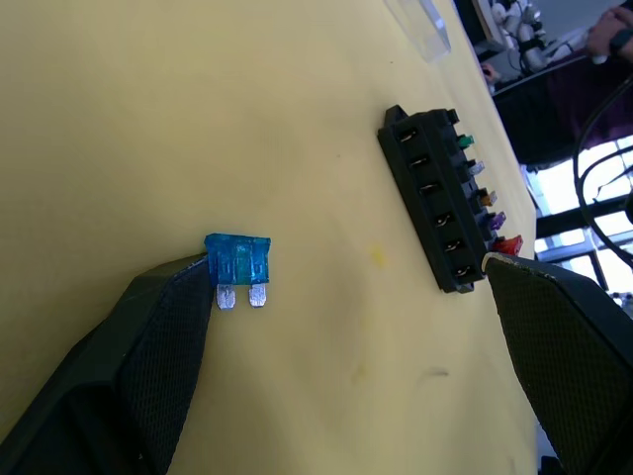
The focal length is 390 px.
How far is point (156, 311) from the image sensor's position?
0.214ft

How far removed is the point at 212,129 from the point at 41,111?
41 mm

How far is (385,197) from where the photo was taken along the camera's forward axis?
0.182 m

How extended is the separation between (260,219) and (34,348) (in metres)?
0.061

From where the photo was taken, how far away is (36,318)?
0.206 ft

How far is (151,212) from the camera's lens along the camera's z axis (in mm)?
84

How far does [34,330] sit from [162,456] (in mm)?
30

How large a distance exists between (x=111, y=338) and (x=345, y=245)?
0.091m

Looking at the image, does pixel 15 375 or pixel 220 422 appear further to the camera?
pixel 220 422

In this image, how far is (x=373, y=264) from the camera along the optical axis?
15.1cm

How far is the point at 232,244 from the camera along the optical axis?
0.323 ft

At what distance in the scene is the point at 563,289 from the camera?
2.75 inches

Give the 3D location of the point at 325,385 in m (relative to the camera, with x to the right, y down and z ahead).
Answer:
(0.003, 0.042, 0.109)

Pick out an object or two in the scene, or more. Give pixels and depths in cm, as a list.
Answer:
- teal fuse (237,260): 9.8 cm

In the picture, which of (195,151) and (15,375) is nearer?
(15,375)

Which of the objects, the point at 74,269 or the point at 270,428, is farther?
the point at 270,428

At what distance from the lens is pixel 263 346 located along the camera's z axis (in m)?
0.096

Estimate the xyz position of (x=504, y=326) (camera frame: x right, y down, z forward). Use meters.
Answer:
(0.043, 0.021, 0.089)
